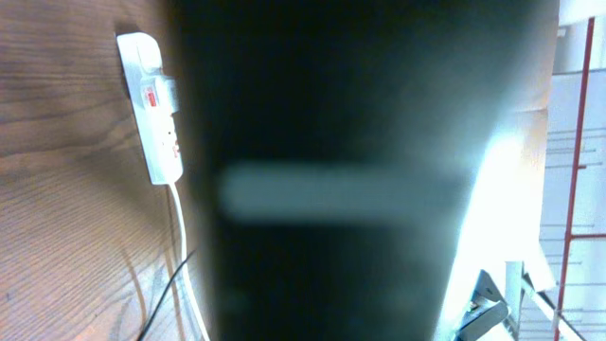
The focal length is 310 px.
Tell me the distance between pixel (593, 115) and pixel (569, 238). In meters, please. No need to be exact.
Roughly 1.03 m
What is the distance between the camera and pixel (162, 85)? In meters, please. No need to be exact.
Roughly 0.39 m
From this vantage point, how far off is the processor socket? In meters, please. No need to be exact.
No processor socket in view
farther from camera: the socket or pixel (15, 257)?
The socket
